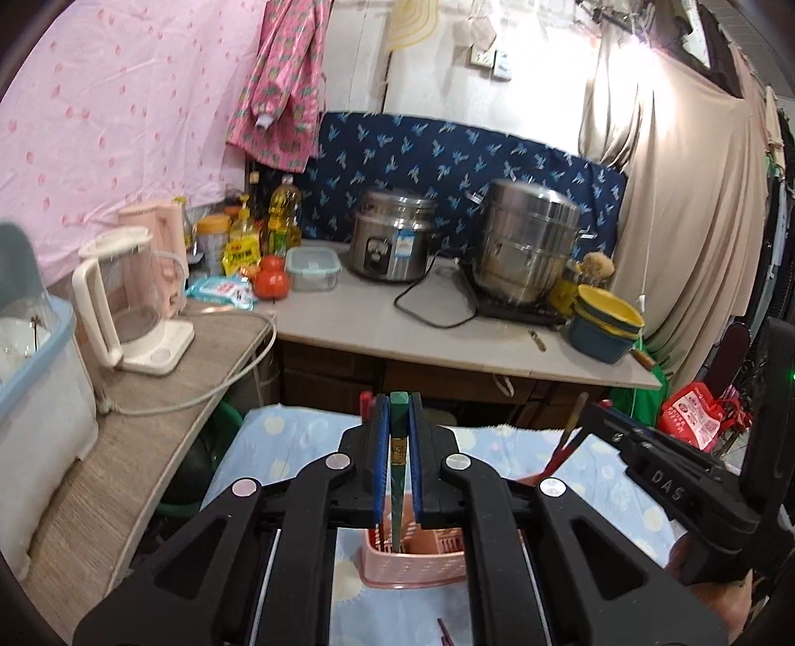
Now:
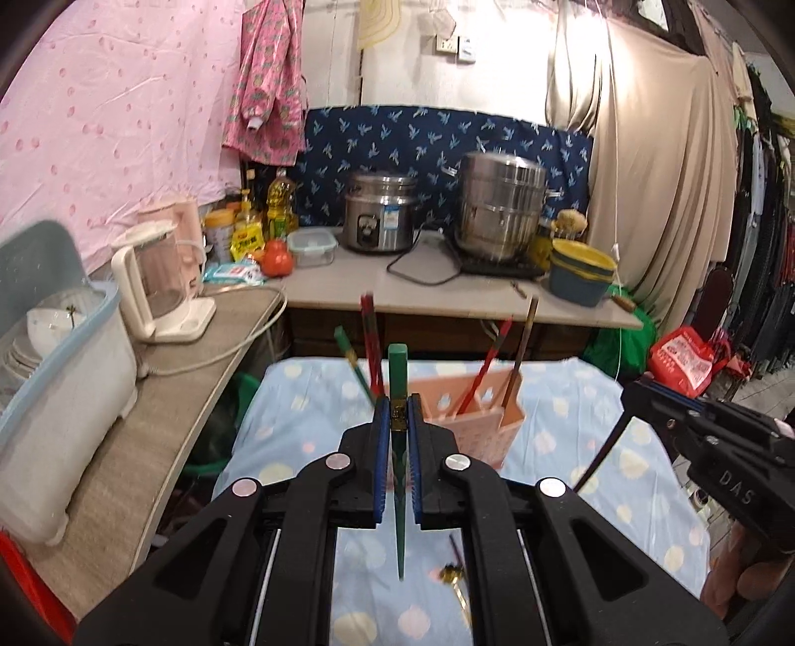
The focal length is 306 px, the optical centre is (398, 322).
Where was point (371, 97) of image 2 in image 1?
[395, 105]
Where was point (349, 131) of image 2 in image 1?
[367, 141]
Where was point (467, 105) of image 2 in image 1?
[497, 126]
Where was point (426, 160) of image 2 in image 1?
[448, 181]
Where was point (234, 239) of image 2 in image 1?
[227, 250]
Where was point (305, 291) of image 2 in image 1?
[300, 322]
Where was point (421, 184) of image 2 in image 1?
[440, 208]
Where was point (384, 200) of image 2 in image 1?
[398, 223]
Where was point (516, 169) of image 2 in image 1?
[548, 204]
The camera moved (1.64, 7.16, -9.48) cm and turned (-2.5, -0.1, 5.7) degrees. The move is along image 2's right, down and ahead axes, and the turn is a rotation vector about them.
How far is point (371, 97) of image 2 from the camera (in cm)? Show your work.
Same point in image 1: (395, 105)
Lens distortion: too large to triangulate
Depth by eye ≈ 100.2 cm
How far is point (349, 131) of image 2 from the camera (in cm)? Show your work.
Same point in image 1: (367, 141)
Lens distortion: too large to triangulate
Depth by eye ≈ 99.5 cm
